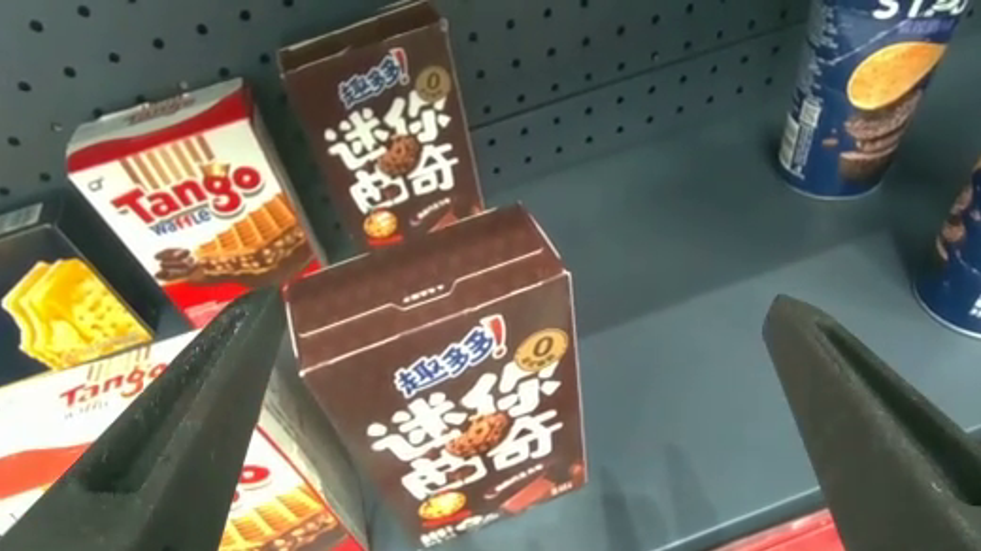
Operator: How wide should I open the fingers to get around the brown box at 431,323?
[a] 0.09 metres [b] 0.05 metres
Robot: a
Operator: Work out how far the brown box at 431,323 is from the camera's viewpoint.
[a] 0.33 metres [b] 0.20 metres
Robot: b
Operator: What depth does the camera see the red-and-white wafer box at 176,168 at?
[a] 0.16 metres [b] 0.07 metres [c] 0.34 metres [d] 0.03 metres
Robot: c
